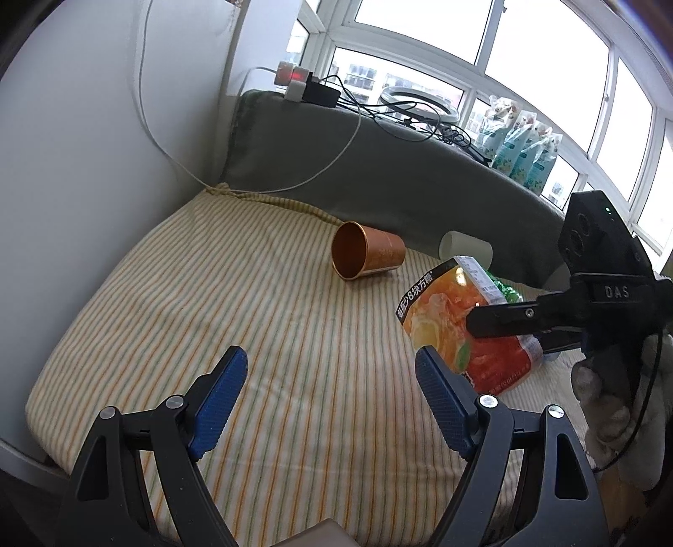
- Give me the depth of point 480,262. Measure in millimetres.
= 443
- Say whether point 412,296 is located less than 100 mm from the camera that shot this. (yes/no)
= No.
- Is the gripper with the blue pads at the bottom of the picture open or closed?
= It is open.
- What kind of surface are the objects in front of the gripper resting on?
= They are on a surface covered with striped fabric.
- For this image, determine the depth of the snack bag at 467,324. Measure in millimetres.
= 133
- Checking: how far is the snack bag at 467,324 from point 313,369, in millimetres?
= 138
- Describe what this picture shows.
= A gripper's two jaws with blue pads face a striped cloth holding a copper-coloured cup, a white cylindrical item and a colourful orange package, while a gloved hand holds another black device marked DAS at the right, near a row of windows.
